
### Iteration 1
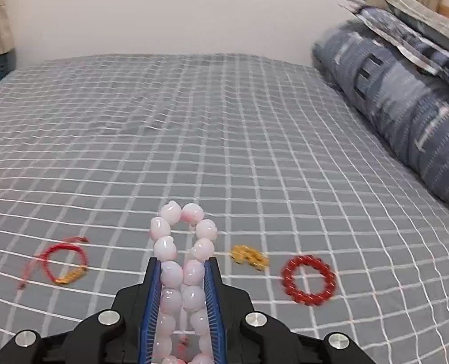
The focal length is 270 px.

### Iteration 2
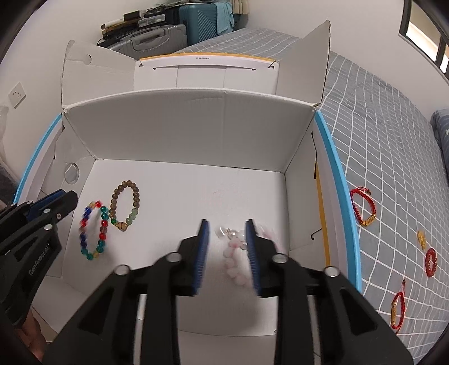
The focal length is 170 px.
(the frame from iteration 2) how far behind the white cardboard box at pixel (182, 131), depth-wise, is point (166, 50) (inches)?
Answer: Relative to the camera, point (166, 50) is deeper than the white cardboard box at pixel (182, 131) by 16.2 inches.
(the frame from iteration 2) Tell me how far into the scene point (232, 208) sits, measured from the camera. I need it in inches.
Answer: Point (232, 208) appears at a camera distance of 8.5 inches.
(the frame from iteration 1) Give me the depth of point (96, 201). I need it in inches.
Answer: The range from the camera to point (96, 201) is 15.5 inches.
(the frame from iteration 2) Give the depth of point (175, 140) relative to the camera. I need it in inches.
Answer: Point (175, 140) has a depth from the camera of 8.2 inches.
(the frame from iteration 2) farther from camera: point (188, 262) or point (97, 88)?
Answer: In terms of distance to the camera, between point (188, 262) and point (97, 88) the larger belongs to point (97, 88).
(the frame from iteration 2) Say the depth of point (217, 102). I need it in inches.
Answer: The distance from the camera to point (217, 102) is 6.3 inches.
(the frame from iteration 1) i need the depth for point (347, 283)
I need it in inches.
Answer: Measured from the camera, point (347, 283) is 12.4 inches away.
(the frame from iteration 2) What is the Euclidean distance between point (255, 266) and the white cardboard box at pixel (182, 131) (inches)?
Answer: The distance of point (255, 266) from the white cardboard box at pixel (182, 131) is about 6.8 inches.
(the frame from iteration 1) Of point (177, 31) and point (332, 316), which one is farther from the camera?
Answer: Between point (177, 31) and point (332, 316), the one that lies farther from the camera is point (177, 31).
